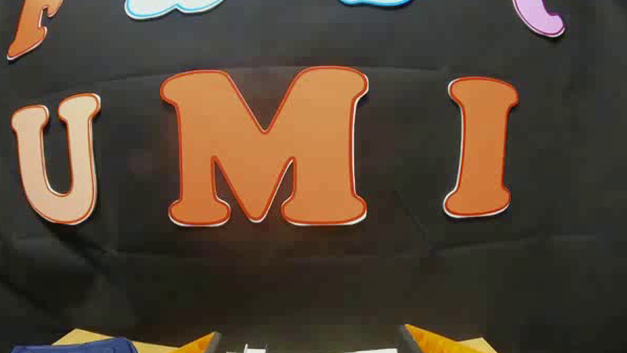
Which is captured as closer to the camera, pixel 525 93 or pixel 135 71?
pixel 135 71

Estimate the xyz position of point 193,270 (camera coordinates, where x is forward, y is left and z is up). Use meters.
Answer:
(0.615, 0.239, -0.212)

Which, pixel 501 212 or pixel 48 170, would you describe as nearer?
pixel 48 170

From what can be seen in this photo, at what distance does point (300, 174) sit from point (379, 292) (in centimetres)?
32.9

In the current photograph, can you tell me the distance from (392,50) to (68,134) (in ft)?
2.204

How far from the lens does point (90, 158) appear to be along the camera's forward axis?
21.79 inches

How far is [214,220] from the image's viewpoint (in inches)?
23.35

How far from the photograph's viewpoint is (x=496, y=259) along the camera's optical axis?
68.1cm

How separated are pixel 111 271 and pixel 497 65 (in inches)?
39.36

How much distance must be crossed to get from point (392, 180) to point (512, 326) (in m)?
0.609

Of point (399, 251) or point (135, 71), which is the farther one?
point (399, 251)

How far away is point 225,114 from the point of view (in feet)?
1.850

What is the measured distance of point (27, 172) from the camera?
54.4cm

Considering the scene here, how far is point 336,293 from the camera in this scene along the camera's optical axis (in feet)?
2.126

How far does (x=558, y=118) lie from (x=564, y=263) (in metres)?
0.434

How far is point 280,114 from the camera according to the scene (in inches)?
22.73

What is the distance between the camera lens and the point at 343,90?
590 mm

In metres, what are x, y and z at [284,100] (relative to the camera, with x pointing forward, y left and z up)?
(0.577, 0.050, 0.153)

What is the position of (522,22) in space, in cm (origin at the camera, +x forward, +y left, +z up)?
(65.5, -54.3, 45.3)

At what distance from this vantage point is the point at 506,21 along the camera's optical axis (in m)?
0.647

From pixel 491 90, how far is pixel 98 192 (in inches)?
33.39
